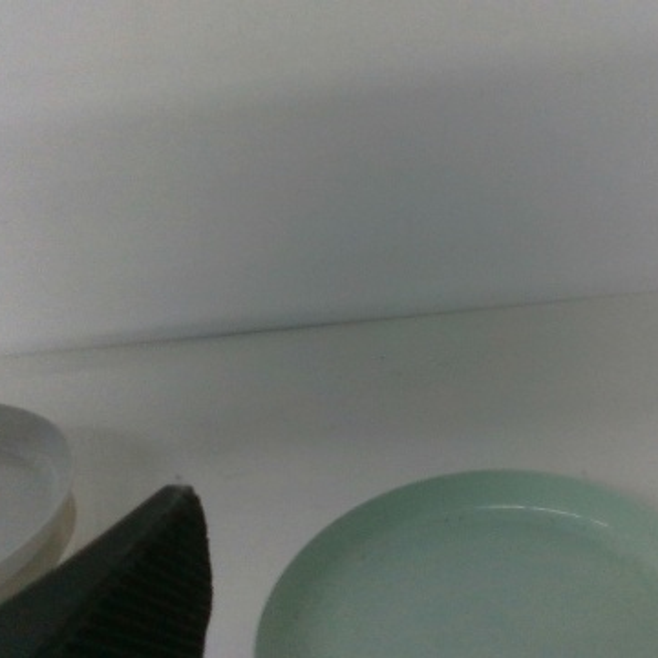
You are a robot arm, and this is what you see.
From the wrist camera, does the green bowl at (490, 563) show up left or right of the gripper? Right.
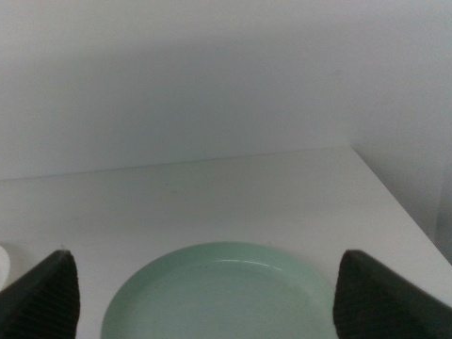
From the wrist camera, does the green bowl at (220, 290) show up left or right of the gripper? Right.
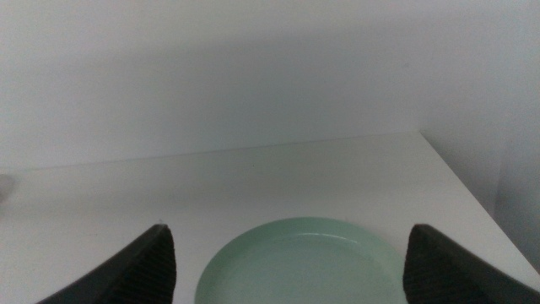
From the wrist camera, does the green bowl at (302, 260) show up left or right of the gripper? Right.
